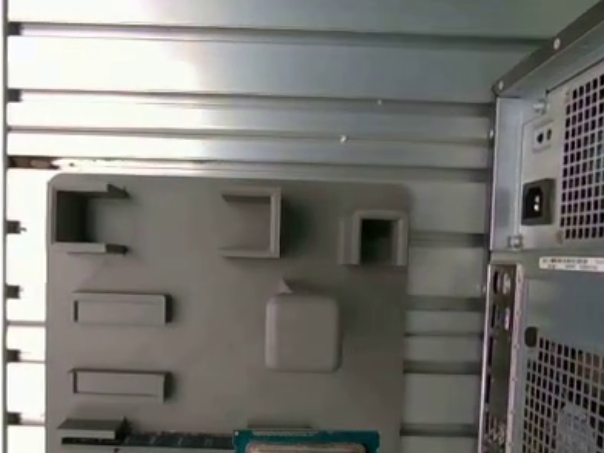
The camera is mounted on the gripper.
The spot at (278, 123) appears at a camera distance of 14.9 inches.
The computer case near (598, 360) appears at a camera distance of 9.5 inches.
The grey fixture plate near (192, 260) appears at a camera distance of 14.4 inches.
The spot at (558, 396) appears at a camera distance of 10.6 inches.
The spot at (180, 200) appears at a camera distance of 14.4 inches.
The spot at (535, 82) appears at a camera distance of 13.4 inches.
